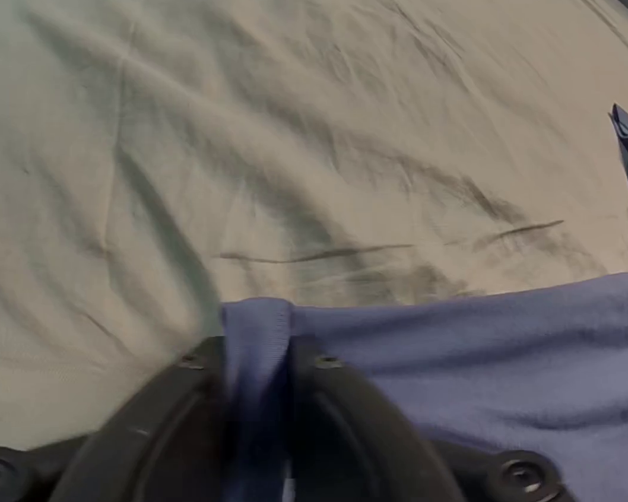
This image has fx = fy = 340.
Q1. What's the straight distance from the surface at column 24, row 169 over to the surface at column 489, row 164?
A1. Estimated: 21.9 cm.

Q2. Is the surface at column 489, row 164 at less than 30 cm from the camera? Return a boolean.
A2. true

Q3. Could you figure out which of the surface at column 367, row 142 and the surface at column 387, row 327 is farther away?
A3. The surface at column 367, row 142, it's more distant.

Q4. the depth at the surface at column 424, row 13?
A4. The surface at column 424, row 13 sits about 20.2 cm away.

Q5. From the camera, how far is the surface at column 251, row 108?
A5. 13.8 cm, roughly.

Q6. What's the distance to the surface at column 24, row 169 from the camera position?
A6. It's roughly 11.2 cm from the lens.

